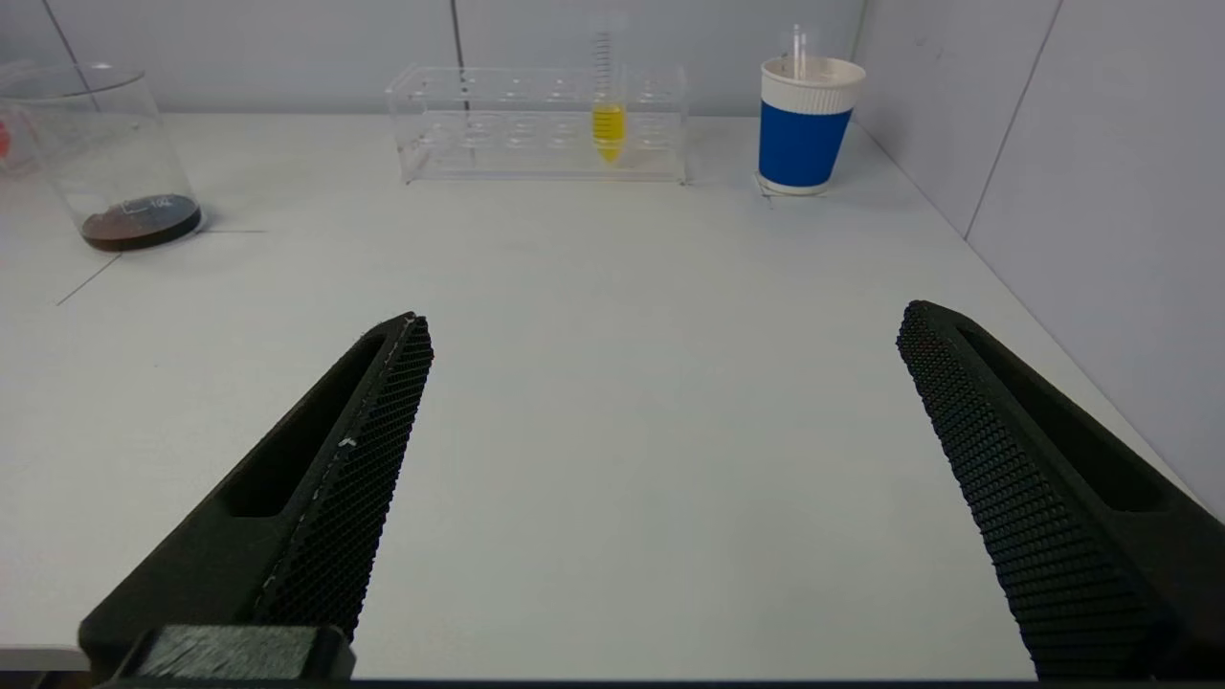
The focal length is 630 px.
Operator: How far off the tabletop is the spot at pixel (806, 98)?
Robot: Its height is 7.9 cm.
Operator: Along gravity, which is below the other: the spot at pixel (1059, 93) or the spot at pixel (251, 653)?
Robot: It's the spot at pixel (1059, 93).
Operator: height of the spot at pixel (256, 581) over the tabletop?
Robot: It's 15.3 cm up.
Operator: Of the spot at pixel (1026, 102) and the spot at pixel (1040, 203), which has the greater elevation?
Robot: It's the spot at pixel (1026, 102).
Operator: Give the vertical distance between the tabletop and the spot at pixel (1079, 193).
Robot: Its height is 7.2 cm.
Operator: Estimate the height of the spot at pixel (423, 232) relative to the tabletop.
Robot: It's 0.0 cm up.
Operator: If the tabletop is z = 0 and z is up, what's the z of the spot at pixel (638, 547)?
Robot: It's 0.0 cm up.
